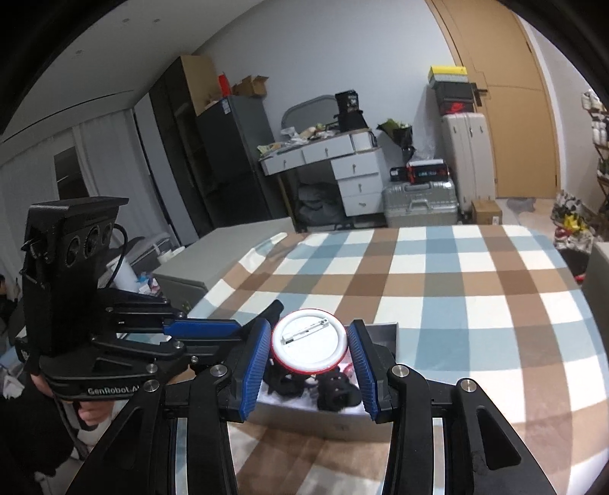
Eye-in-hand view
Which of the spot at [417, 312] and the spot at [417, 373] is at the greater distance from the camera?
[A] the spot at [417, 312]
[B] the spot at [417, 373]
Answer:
A
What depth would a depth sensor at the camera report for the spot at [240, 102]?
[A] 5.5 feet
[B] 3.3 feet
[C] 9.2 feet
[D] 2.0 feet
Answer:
A
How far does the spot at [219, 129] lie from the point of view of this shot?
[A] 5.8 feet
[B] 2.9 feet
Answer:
A
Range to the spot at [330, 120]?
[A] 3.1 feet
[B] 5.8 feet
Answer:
B
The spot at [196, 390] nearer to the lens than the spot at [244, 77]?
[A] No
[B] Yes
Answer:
B
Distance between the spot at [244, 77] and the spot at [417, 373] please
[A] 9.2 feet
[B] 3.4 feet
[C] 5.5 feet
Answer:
A
